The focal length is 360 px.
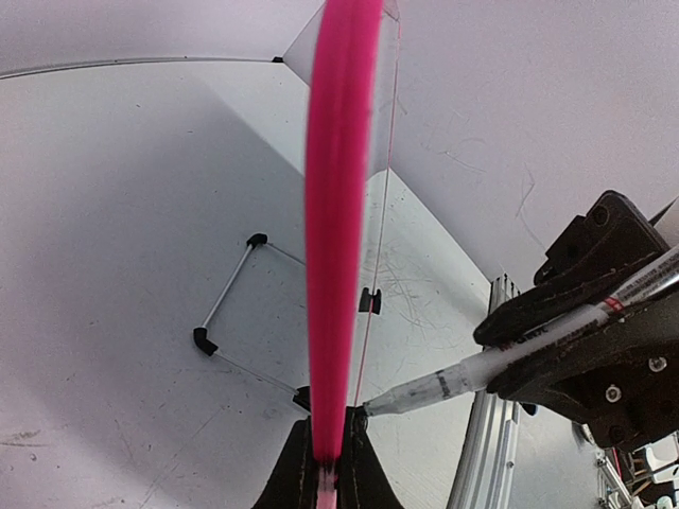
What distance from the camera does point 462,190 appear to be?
745mm

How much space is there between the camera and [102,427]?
19.1 centimetres

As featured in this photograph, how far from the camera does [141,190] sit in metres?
0.328

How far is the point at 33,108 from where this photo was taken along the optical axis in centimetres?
28.2

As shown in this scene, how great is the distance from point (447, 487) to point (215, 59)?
776 millimetres

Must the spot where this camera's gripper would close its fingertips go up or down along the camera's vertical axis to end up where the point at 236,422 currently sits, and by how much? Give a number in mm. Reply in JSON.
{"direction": "down", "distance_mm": 87}

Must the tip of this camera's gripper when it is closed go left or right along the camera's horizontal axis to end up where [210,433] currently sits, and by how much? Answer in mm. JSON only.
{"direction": "left", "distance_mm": 91}

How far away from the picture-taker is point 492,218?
2.423 feet

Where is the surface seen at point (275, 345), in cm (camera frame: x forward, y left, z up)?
(32.7, 5.1, -9.1)

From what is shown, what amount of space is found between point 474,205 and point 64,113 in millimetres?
754

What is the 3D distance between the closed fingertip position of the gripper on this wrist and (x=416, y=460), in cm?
31.8

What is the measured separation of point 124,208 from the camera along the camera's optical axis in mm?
304

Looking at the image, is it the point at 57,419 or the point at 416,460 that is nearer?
the point at 57,419

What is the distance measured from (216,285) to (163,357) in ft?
0.300

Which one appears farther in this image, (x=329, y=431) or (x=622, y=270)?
(x=622, y=270)

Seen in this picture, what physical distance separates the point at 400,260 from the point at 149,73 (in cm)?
47.8

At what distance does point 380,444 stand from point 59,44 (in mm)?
615

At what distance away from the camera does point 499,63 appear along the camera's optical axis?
610 mm

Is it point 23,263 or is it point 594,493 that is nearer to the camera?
point 23,263

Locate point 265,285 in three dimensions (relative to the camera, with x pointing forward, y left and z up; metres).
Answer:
(0.363, 0.066, -0.039)

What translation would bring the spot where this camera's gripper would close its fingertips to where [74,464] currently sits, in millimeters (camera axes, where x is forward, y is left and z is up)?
(70, 165, -88)

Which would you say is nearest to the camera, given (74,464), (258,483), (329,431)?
(329,431)

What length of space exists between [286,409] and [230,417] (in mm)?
54

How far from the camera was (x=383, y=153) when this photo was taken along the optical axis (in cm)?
78.6

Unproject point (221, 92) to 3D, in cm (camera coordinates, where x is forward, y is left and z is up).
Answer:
(52.3, 17.4, 24.8)

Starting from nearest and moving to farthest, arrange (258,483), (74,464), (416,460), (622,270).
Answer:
(622,270) < (74,464) < (258,483) < (416,460)

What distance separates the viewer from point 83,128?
0.316 metres
